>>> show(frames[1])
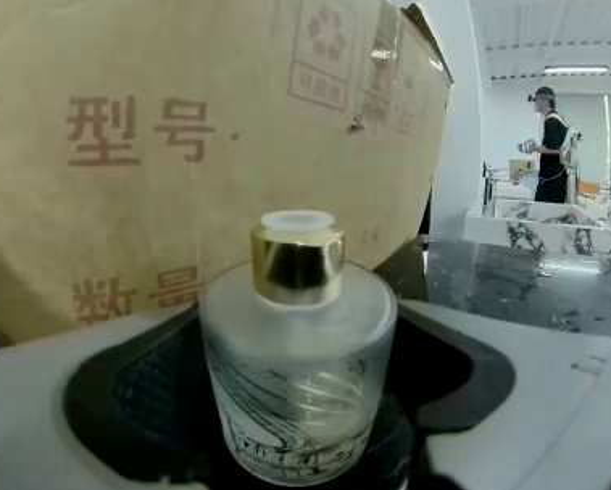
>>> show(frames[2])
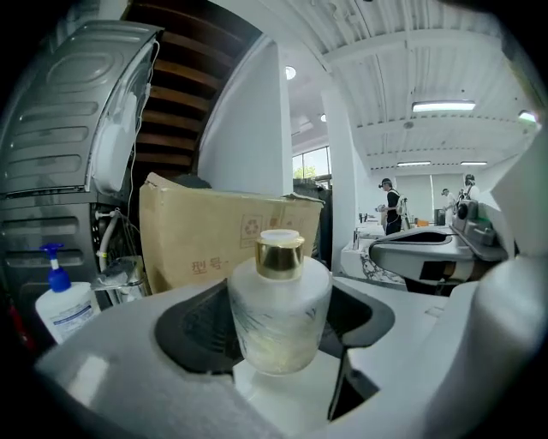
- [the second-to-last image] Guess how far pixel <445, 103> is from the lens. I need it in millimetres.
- 319 mm, roughly.
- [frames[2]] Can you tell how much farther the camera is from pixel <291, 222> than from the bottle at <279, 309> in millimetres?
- About 315 mm.
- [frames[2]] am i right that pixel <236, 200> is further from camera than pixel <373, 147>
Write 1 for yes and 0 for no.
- 0
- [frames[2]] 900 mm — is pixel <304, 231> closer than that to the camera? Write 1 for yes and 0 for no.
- 1
